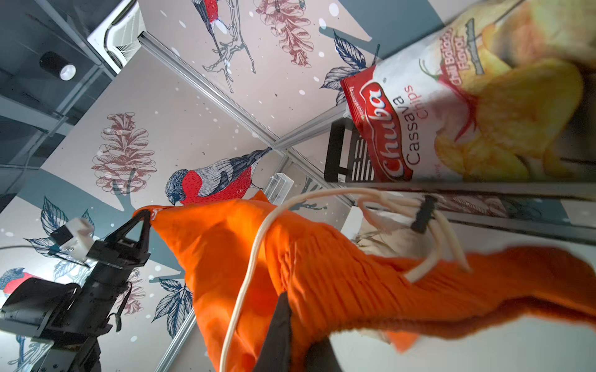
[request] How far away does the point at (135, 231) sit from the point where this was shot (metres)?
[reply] 0.432 metres
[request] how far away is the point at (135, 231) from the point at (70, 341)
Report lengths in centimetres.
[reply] 18.1 centimetres
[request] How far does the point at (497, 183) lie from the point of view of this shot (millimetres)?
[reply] 190 millimetres
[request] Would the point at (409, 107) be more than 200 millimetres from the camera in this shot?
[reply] yep
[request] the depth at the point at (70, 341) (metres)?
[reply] 0.347 metres
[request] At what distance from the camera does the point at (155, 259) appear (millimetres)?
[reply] 691 millimetres
